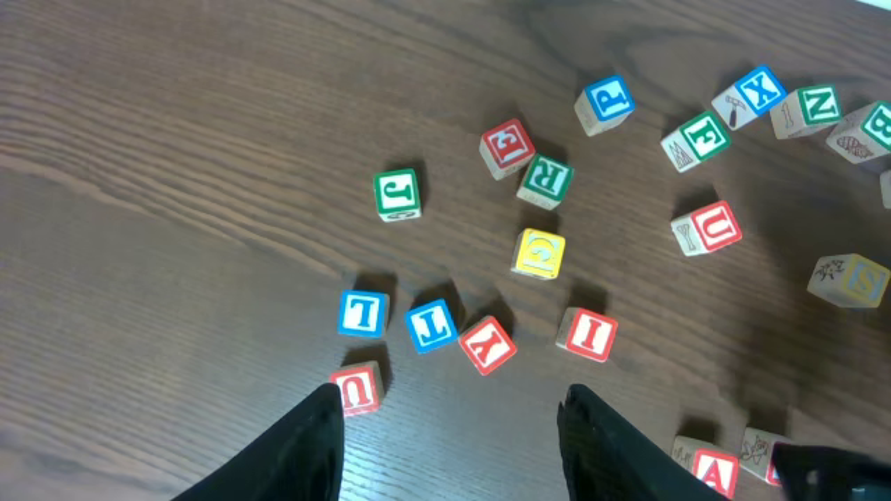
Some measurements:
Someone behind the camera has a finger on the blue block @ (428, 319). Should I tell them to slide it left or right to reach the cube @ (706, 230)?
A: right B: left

A: right

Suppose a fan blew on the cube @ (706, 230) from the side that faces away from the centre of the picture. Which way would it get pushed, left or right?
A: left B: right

A: left

